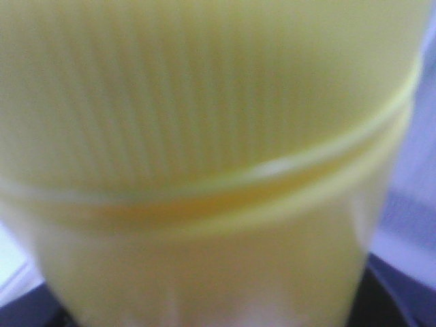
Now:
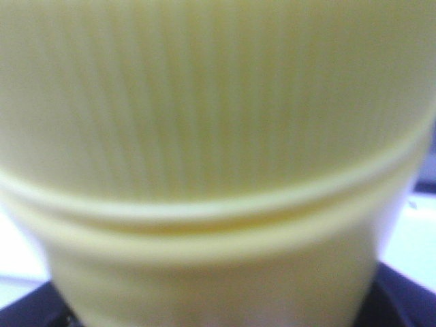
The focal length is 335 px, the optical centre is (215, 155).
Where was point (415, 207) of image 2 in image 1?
hidden
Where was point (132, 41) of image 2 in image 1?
out of view
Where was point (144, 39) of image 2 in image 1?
out of view
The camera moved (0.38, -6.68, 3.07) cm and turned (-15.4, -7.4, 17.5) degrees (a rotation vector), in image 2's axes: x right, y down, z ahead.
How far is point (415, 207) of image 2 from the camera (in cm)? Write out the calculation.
In image 1: hidden, so can't triangulate
Depth ≈ 27.8 cm
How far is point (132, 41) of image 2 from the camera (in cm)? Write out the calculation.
In image 1: out of view, so can't triangulate
Depth ≈ 6.2 cm
